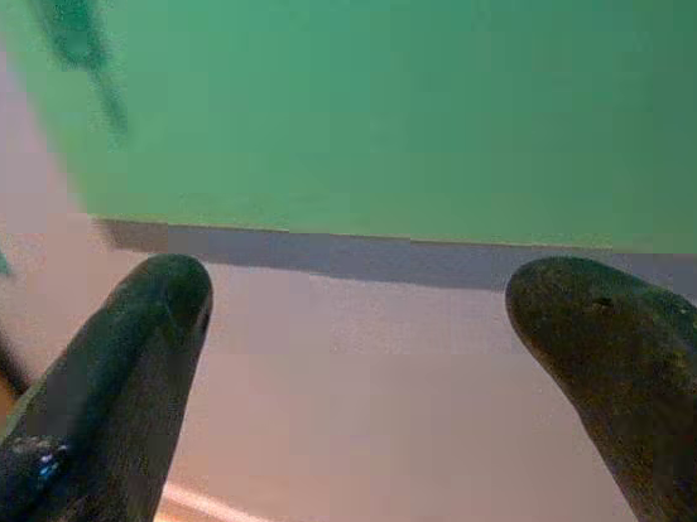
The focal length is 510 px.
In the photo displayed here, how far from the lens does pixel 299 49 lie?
0.261 meters

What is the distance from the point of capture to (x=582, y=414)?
89 mm

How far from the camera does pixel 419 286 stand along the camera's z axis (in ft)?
1.088

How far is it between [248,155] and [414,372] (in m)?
0.199

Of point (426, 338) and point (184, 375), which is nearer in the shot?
point (184, 375)

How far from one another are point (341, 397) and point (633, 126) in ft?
1.031

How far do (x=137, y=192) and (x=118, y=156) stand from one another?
29mm

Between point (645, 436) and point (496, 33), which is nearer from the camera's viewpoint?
point (645, 436)

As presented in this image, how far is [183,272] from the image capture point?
0.091m

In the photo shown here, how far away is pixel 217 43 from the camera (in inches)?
10.95

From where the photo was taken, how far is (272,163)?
1.023 ft

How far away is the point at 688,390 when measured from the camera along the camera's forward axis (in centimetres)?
6.5

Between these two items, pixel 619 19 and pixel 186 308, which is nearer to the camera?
pixel 186 308

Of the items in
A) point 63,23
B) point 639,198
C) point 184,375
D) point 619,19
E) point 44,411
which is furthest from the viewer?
point 63,23

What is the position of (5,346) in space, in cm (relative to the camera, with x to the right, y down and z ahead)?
(-51.8, 12.9, 75.1)

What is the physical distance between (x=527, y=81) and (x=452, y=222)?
0.277ft

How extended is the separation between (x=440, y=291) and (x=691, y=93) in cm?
16.8

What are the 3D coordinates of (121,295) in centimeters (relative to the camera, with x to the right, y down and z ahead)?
(-3.6, 0.5, 7.9)

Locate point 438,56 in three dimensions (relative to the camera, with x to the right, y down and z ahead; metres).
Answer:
(0.042, -0.095, 0.236)

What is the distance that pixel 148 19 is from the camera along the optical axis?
288mm

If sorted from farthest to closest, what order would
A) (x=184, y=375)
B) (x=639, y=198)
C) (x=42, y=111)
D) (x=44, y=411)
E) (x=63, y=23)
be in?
1. (x=42, y=111)
2. (x=63, y=23)
3. (x=639, y=198)
4. (x=184, y=375)
5. (x=44, y=411)

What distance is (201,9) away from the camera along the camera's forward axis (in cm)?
27.0

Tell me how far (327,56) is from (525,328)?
202 mm
